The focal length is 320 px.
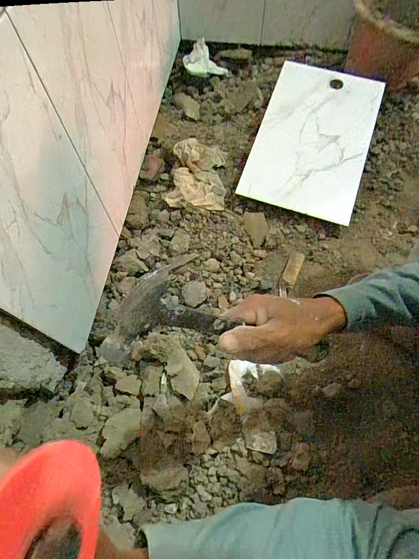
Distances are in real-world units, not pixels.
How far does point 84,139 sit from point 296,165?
1.482ft

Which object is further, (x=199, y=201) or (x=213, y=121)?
(x=213, y=121)

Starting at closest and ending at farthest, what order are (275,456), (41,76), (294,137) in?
1. (41,76)
2. (275,456)
3. (294,137)

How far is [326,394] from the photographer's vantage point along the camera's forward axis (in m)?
0.545

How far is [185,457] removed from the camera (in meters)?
0.513

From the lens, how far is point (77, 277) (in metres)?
0.506

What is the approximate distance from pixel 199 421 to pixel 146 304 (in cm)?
36.7

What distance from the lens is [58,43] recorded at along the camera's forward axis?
1.309ft

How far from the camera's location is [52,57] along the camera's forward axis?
1.289 ft

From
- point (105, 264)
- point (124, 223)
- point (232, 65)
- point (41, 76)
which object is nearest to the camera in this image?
point (41, 76)

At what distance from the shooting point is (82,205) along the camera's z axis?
0.500m

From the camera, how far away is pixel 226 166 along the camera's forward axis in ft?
2.633

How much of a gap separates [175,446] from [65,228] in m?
0.383

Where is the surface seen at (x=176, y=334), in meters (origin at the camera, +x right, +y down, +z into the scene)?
(-0.062, 0.104, 0.603)

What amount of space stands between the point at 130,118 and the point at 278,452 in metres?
0.692

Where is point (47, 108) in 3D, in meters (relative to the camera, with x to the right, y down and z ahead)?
(-0.200, -0.210, 0.392)

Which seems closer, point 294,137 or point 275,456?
point 275,456

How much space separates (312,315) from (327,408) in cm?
29.2

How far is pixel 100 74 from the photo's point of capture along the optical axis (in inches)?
20.17

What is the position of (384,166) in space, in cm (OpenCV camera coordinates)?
(42.9, -27.7, 77.9)

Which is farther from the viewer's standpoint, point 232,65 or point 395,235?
point 232,65

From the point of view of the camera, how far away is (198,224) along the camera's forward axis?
70.1 cm

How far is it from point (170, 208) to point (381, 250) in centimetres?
47.1
